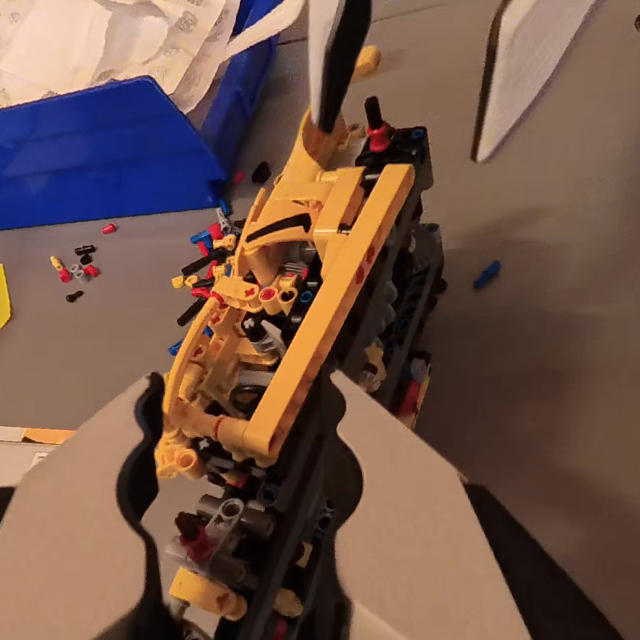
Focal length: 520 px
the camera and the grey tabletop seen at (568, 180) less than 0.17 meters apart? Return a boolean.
false
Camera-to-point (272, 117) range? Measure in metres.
~0.444 meters
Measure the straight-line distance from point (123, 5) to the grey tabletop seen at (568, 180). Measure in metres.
~0.274 meters
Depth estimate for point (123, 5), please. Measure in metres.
~0.337 meters
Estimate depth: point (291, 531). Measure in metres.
~0.139 meters
